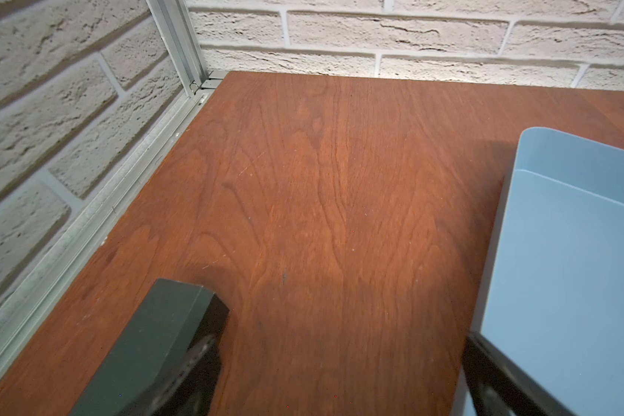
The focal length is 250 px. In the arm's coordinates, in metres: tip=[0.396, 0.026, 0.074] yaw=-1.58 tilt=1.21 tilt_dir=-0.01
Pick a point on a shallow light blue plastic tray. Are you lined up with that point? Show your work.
Shallow light blue plastic tray: pixel (591, 305)
Spot straight below the gripper: (344, 376)
Offset right in the image ≈ 0.167 m
Offset up in the image ≈ 0.037 m
Image right, in the arm's axes = (cos(yaw), sin(yaw)) = (cos(-1.58), sin(-1.58)) = (-0.009, -1.000)
Image up, in the arm's axes = (-sin(yaw), cos(yaw)) = (1.000, -0.009)
Move = offset right × image right + offset up × image up = 0.167 × (-0.009, -1.000) + 0.037 × (1.000, -0.009) = (0.035, -0.167) m
New position = tip + move = (0.396, 0.026) + (0.035, -0.167) = (0.431, -0.141) m
Length of the move = √(0.035² + (-0.167)²) = 0.171 m
Lined up (within 0.02 m)? 0.171 ≥ 0.02, so no
